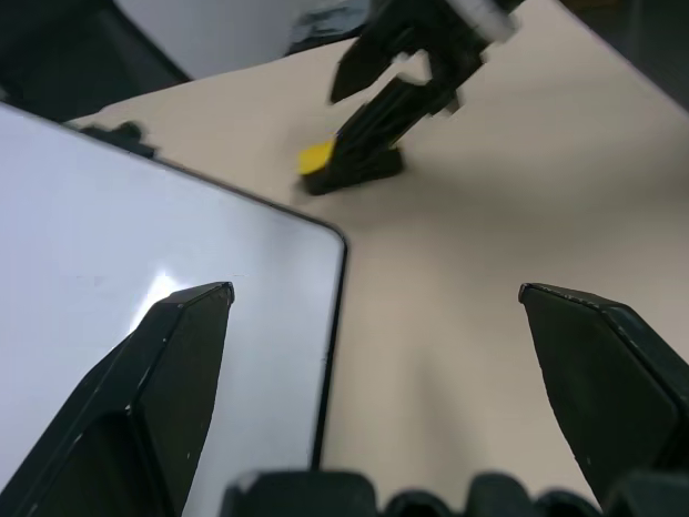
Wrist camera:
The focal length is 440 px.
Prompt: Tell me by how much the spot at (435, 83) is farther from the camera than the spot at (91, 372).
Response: 18.1 cm

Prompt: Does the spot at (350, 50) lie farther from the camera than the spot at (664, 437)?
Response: yes

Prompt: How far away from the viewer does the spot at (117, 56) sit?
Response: 81.1 cm

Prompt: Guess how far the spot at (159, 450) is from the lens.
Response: 6.3 cm

